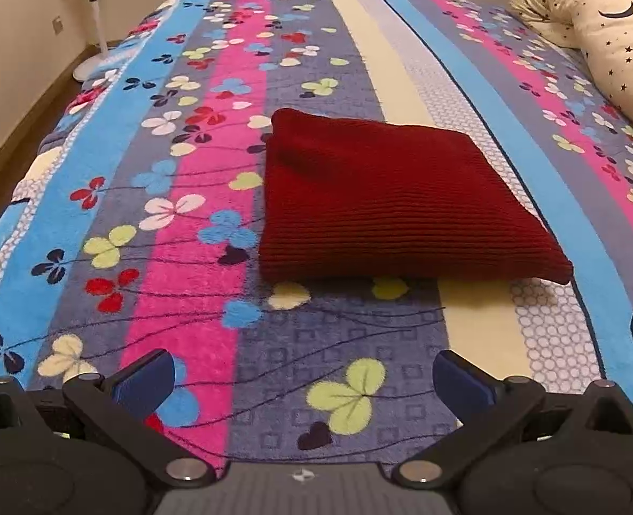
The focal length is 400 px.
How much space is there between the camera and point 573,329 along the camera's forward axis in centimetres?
40.6

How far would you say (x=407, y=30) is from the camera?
1008 millimetres

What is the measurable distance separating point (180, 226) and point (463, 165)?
1.157ft

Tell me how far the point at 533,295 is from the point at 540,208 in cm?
18.1

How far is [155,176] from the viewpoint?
0.525m

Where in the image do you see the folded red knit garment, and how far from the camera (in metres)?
(398, 199), 0.396 metres

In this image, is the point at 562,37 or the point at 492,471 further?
the point at 562,37

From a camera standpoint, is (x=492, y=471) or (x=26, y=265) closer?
(x=492, y=471)

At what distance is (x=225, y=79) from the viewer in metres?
0.726

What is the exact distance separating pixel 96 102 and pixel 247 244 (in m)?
0.486

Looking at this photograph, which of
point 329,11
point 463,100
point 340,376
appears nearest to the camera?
point 340,376

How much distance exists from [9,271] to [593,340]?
29.00 inches

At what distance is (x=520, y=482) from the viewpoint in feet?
0.173

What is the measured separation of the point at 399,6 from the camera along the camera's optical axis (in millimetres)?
1187

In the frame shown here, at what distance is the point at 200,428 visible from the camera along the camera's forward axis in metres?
0.322

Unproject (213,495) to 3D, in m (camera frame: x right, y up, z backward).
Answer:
(-0.016, -0.037, -0.053)

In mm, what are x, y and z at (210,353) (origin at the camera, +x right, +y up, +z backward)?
(-101, -92, -366)

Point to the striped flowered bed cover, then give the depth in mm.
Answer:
(189, 231), 461 mm

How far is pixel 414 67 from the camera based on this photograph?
0.825m
